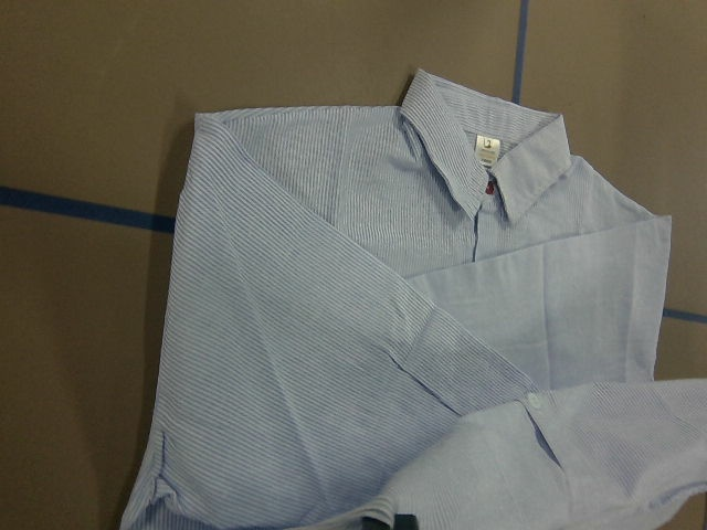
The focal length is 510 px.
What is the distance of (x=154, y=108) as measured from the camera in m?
0.313

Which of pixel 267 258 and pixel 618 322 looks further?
pixel 618 322

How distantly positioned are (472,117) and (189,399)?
0.317 metres

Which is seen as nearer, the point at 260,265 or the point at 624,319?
the point at 260,265

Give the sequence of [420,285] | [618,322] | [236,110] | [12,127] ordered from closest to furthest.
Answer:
[12,127], [236,110], [420,285], [618,322]

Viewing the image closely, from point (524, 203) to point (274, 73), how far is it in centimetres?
25.0

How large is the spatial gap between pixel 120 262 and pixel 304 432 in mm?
168

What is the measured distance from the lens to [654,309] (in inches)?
22.44

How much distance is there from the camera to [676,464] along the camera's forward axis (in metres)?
0.329

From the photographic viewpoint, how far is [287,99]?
14.08 inches

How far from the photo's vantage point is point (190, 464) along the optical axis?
324 millimetres

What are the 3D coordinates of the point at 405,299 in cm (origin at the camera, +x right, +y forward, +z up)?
(4.1, 40.5, -2.5)

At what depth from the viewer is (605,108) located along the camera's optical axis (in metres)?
0.535

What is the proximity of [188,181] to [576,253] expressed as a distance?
0.373 m

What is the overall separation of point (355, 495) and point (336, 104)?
0.951 ft

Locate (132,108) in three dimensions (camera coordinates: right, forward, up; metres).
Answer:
(-0.133, 0.307, 0.095)

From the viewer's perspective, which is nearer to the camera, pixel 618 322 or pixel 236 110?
pixel 236 110

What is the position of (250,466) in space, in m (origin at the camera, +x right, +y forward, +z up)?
(-0.069, 0.343, -0.133)

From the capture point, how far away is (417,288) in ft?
1.345

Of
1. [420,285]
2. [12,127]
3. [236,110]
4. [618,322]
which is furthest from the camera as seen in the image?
[618,322]

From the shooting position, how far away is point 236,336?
1.112ft

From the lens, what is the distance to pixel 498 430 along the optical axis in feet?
0.941

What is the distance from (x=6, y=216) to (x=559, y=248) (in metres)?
0.443
